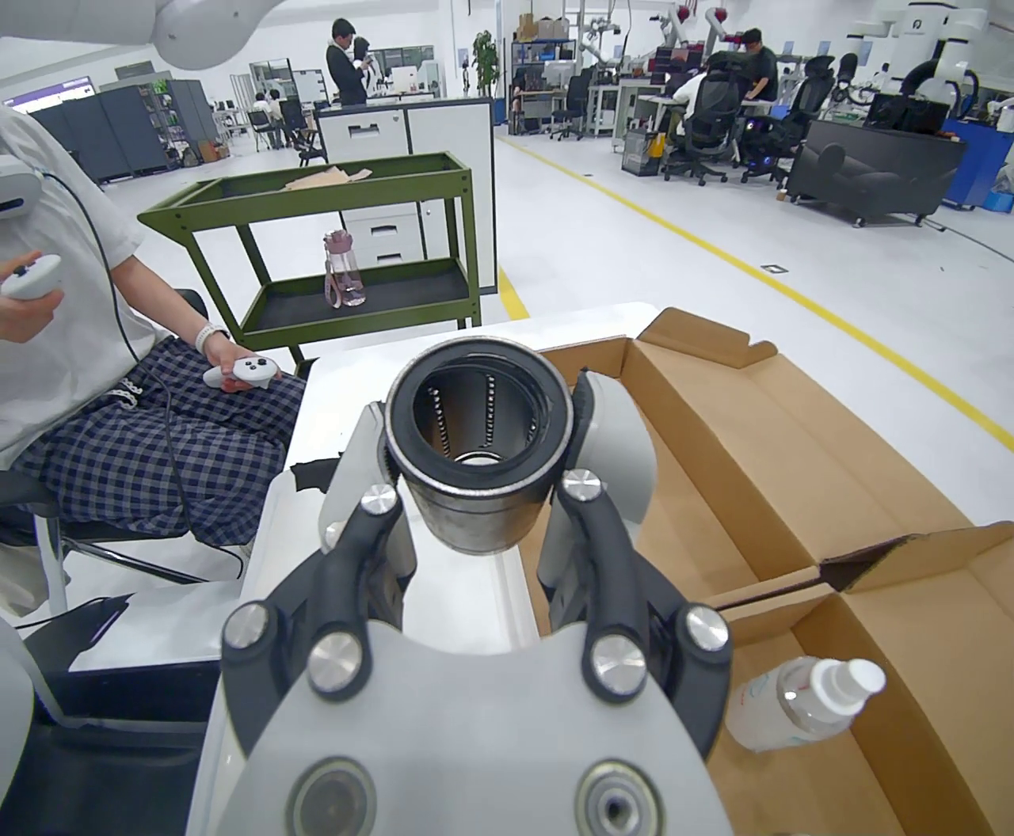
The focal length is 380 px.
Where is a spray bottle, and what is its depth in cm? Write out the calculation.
Location: (800, 701)
Endpoints: (795, 659), (816, 742)
Size in the image = sqrt((816 - 795)^2 + (742 - 659)^2) = 86 px
Actual size: about 4.3 cm
Depth = focal length * actual size / size in the image = 380 * 4.3 / 86 = 19.0 cm
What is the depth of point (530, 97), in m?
5.123
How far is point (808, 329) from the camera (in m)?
1.603
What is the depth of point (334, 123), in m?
1.499
